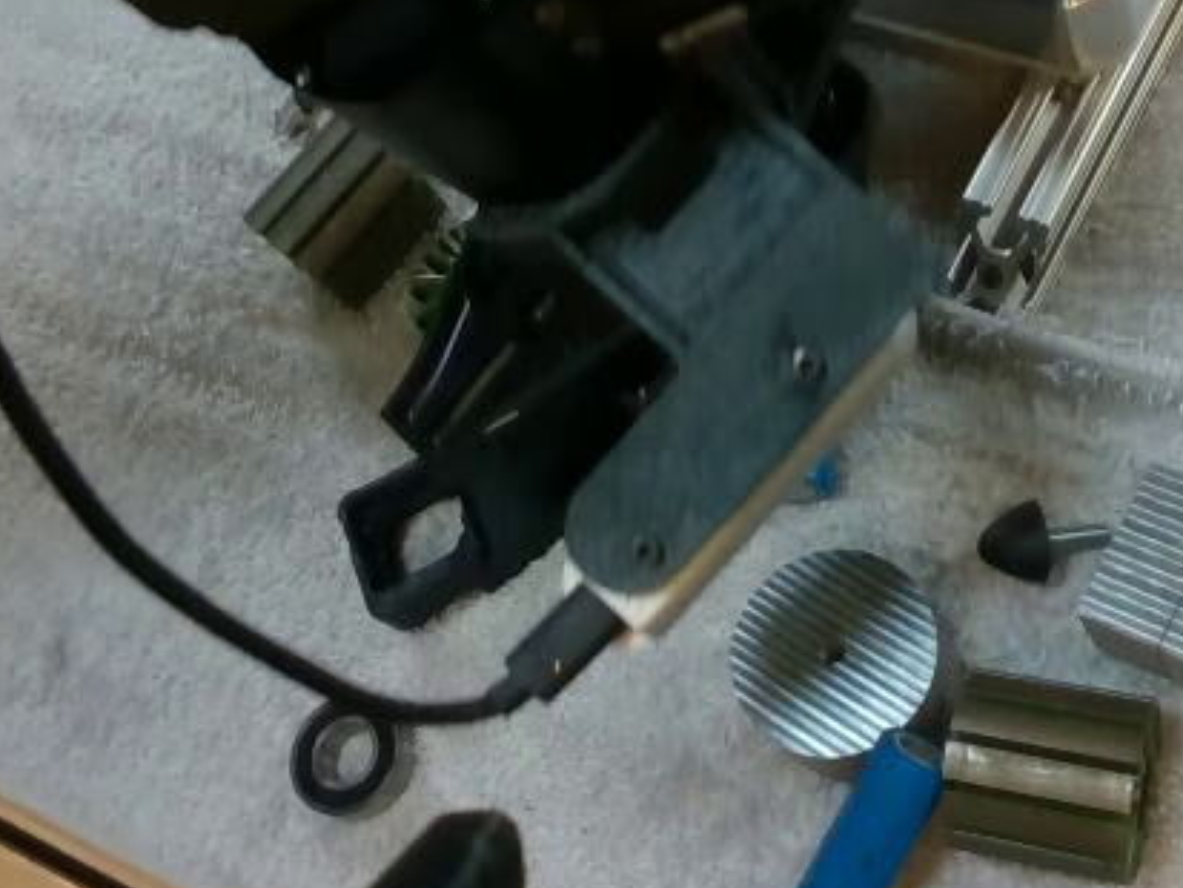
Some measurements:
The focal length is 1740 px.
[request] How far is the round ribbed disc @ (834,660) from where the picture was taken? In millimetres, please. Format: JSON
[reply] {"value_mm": 391}
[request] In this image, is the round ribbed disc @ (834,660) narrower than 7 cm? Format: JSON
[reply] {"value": true}
